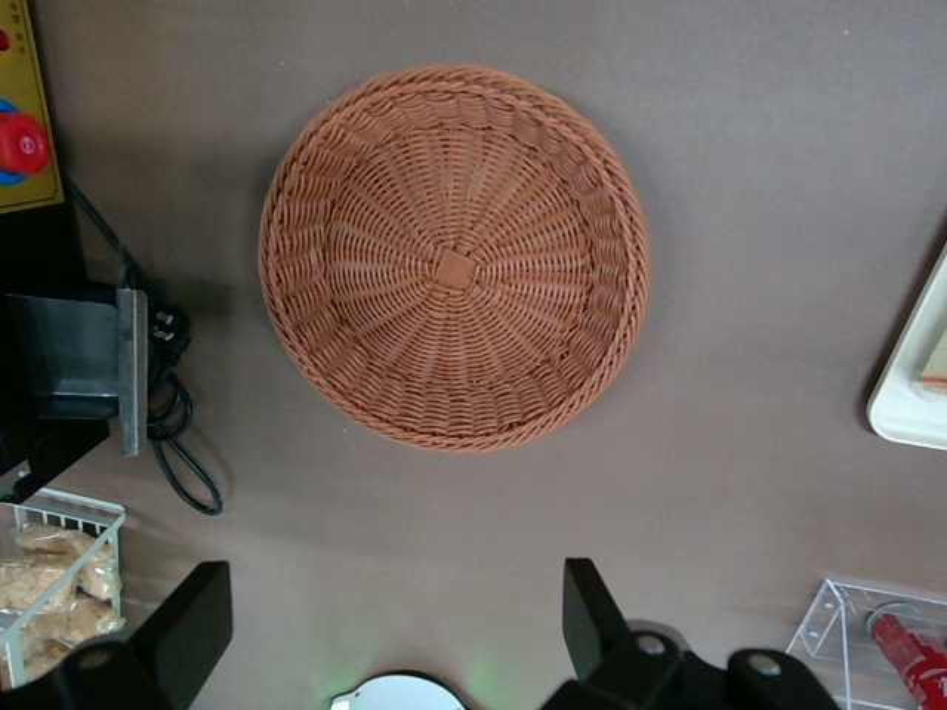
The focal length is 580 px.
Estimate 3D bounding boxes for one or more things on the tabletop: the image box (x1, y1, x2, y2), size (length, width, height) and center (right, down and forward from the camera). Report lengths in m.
round wicker basket: [259, 67, 650, 451]; [0.282, 0.280, 0.060]; [-0.014, -0.064, 0.453] m

